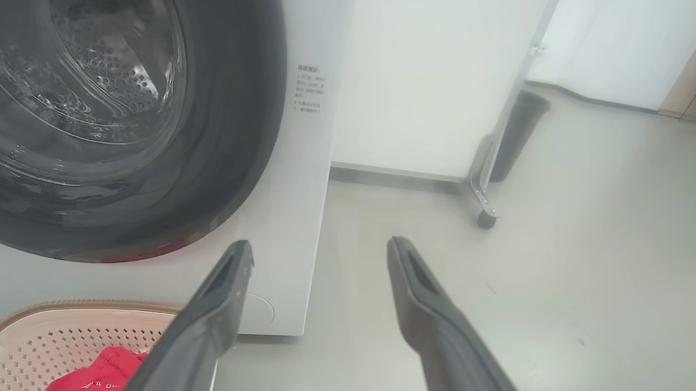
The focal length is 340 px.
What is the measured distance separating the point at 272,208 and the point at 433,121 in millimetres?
687

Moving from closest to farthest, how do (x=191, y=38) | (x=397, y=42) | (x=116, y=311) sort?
(x=191, y=38) < (x=116, y=311) < (x=397, y=42)

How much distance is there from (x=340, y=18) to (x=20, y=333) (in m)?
0.555

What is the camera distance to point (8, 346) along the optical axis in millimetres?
376

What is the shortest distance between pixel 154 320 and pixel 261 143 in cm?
29.5

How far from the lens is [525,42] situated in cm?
89.2

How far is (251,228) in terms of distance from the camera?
1.392 ft

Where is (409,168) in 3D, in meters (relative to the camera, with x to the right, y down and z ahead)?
(0.181, -0.081, 1.047)

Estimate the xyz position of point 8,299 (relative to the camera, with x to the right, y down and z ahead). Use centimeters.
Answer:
(-52.1, 15.8, 44.8)

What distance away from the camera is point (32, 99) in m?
0.361

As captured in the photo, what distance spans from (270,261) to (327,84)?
0.829 ft

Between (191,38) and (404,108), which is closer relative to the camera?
(191,38)

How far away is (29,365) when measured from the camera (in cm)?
40.2

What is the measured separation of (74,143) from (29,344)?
28.9 cm

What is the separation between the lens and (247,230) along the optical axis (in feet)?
1.396

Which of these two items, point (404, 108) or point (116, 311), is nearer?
point (116, 311)

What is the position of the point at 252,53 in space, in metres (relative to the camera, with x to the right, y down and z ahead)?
(-0.080, -0.120, 0.285)

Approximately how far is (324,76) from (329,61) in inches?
0.57

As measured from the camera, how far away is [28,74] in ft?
1.149

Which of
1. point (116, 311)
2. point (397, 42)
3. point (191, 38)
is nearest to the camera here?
point (191, 38)

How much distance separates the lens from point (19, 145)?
0.365 m

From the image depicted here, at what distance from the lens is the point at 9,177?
36.4 cm

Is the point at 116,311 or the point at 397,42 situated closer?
the point at 116,311
